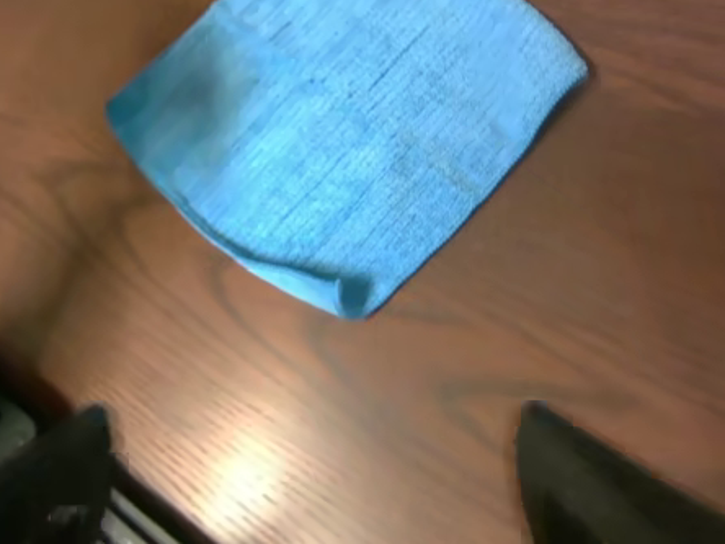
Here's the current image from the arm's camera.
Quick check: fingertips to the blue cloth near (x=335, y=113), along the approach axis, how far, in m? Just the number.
0.342

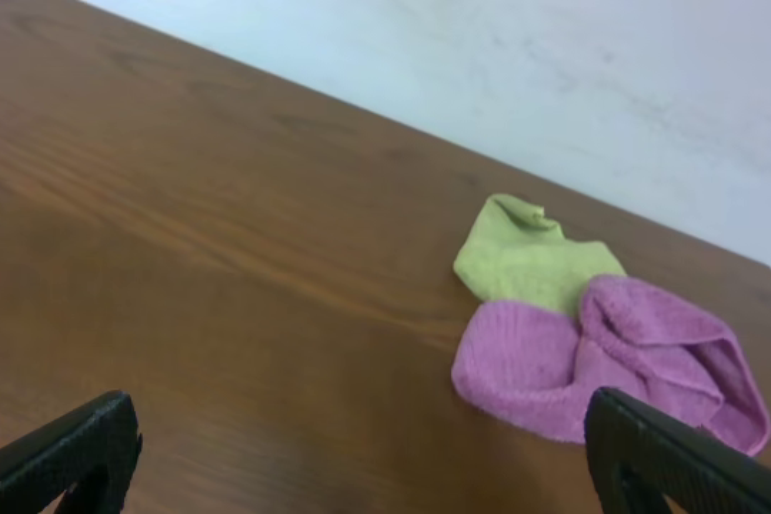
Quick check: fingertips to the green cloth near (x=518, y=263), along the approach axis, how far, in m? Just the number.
0.293

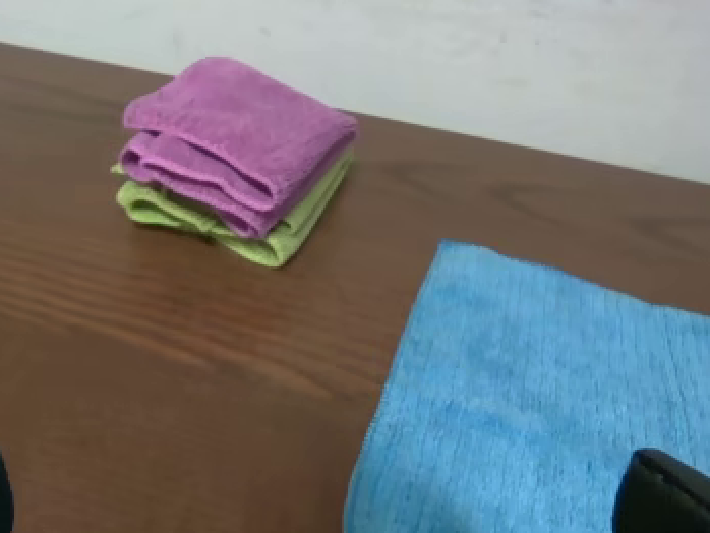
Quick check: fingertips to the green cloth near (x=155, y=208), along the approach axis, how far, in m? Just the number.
0.313

